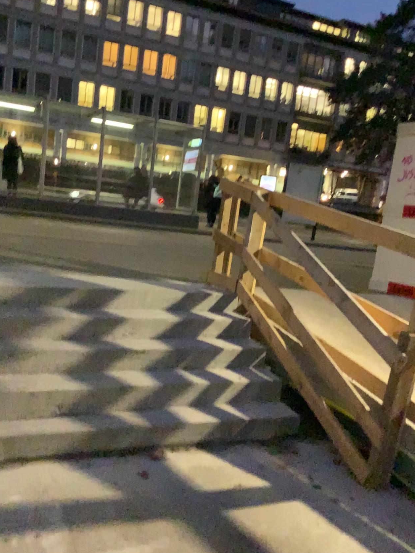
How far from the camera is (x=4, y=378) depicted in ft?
11.3

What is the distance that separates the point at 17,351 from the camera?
143 inches

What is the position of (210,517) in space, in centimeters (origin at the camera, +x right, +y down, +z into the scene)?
(2, 129, 283)

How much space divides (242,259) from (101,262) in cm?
129

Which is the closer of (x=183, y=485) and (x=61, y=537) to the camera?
(x=61, y=537)

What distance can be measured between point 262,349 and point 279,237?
0.97 m

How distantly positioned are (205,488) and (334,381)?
1.20m

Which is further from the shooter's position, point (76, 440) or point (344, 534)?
point (76, 440)

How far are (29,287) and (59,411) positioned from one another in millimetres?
1182

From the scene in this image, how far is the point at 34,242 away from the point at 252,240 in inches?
77.1

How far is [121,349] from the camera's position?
13.0ft

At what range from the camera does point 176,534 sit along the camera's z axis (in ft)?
8.67

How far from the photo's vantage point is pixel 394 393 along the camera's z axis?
3.13m

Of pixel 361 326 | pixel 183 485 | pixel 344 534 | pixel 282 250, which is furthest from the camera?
pixel 282 250

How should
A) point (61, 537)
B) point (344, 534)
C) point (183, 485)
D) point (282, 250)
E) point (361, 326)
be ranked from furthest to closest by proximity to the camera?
point (282, 250) > point (361, 326) > point (183, 485) > point (344, 534) > point (61, 537)

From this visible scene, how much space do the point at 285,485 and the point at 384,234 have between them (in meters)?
1.70

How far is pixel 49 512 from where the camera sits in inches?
106

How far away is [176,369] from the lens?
3974mm

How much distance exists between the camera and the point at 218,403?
379 cm

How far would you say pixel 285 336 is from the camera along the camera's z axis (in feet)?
14.1

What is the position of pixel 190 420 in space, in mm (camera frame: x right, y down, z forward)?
(-114, 985, 3589)

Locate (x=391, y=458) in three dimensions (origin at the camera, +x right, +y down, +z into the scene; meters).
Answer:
(1.14, 1.12, 3.26)
